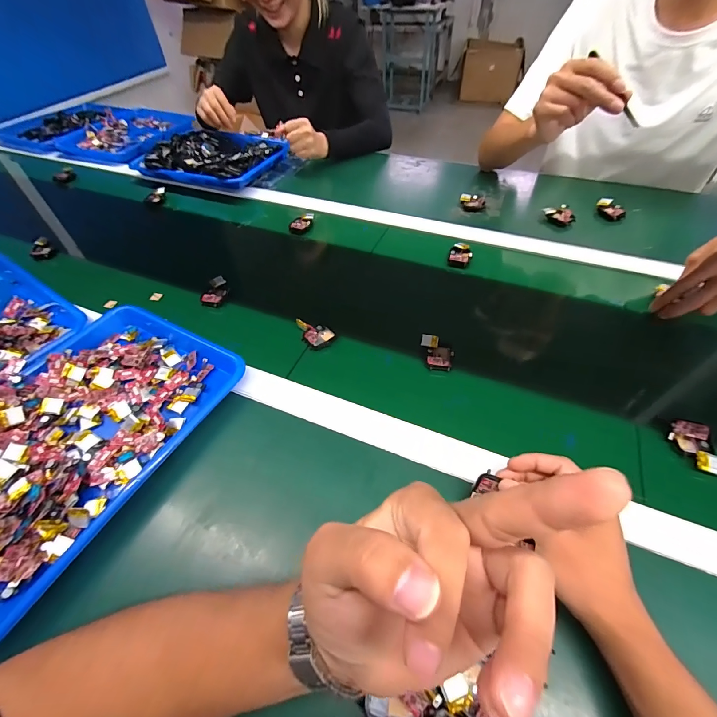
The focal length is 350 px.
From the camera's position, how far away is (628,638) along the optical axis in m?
0.236

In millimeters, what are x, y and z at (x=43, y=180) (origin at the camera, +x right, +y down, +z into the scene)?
(-955, -540, 1046)

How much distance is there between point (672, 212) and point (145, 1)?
7.269 feet

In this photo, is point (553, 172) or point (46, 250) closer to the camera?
point (46, 250)

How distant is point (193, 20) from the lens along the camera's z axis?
5.358ft

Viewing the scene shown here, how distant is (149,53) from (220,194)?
1526mm

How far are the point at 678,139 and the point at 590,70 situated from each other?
346mm

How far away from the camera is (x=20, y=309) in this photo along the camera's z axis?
510 millimetres

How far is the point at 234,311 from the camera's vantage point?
0.539 m

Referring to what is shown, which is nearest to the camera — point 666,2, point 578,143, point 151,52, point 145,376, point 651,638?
point 651,638

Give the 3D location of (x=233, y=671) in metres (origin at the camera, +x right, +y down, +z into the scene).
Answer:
(-0.064, 0.159, 0.175)

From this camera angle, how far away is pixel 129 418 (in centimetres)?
39.7

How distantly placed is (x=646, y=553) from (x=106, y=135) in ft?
4.459

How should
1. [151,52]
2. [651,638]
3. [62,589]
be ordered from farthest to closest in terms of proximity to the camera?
[151,52]
[62,589]
[651,638]

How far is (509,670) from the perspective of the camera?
0.367 feet

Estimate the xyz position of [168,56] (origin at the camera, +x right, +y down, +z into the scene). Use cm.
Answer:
(-91.1, -144.9, 165.4)

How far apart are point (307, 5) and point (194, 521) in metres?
1.087

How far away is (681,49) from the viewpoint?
56.5cm

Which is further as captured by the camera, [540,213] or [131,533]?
[540,213]

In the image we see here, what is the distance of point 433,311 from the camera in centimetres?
85.8

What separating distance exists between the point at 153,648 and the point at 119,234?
1405 millimetres

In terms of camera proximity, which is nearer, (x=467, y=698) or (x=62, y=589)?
(x=467, y=698)

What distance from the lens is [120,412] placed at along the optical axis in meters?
0.404
